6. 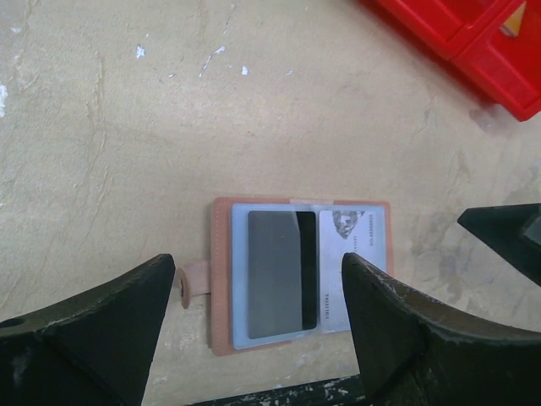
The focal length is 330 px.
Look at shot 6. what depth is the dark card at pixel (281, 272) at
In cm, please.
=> 22.8
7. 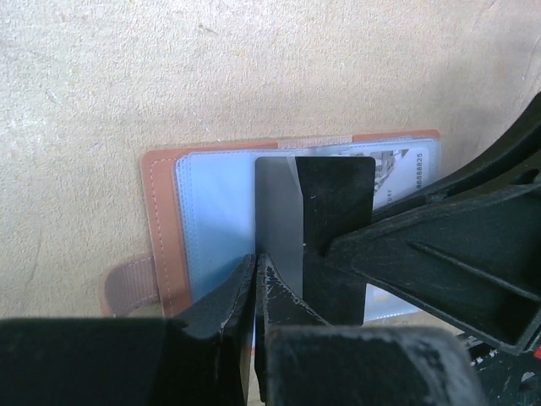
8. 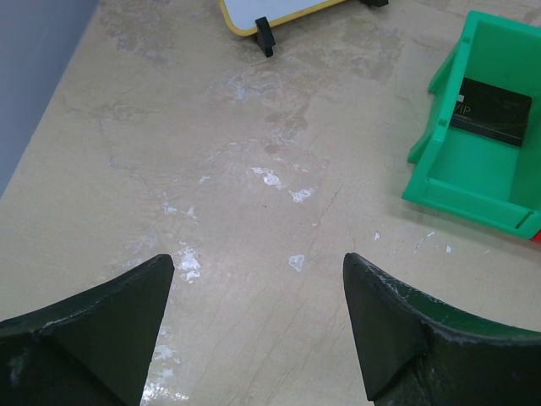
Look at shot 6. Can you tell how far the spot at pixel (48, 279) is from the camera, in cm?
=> 18.2
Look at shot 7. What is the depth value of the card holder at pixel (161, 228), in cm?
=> 13.6
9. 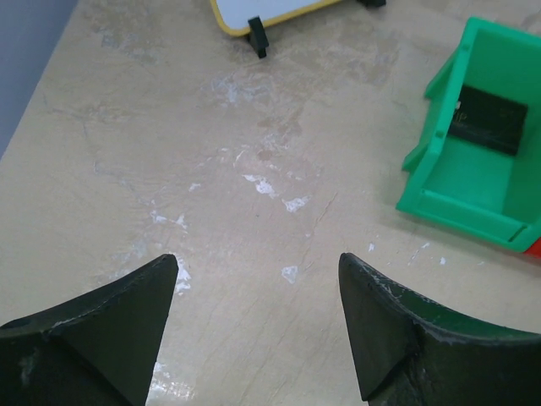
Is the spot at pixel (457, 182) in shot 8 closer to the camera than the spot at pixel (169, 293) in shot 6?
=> No
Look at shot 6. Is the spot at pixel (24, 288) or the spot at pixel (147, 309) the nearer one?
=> spot at pixel (147, 309)
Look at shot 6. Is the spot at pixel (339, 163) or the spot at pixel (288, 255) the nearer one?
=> spot at pixel (288, 255)
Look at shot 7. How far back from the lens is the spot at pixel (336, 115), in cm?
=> 16.2
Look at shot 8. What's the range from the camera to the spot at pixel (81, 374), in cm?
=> 7.6
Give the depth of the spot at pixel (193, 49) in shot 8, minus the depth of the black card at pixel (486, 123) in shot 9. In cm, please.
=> 5.6
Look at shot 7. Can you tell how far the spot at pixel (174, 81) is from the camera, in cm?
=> 13.0
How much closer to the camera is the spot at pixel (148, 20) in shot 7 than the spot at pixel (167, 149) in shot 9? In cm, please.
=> 23.3
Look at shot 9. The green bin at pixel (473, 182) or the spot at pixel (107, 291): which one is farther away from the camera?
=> green bin at pixel (473, 182)
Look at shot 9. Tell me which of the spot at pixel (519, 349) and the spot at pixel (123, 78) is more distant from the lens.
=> spot at pixel (123, 78)
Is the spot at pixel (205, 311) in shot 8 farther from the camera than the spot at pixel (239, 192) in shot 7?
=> Yes
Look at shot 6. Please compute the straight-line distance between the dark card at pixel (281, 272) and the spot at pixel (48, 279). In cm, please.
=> 13.9
